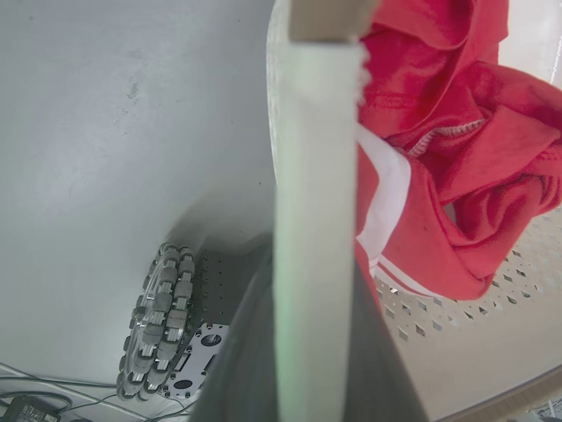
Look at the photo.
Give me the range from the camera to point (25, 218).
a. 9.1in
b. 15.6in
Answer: b
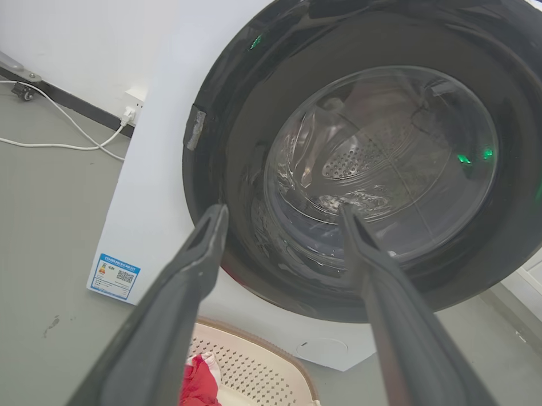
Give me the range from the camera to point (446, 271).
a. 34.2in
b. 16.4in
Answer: b
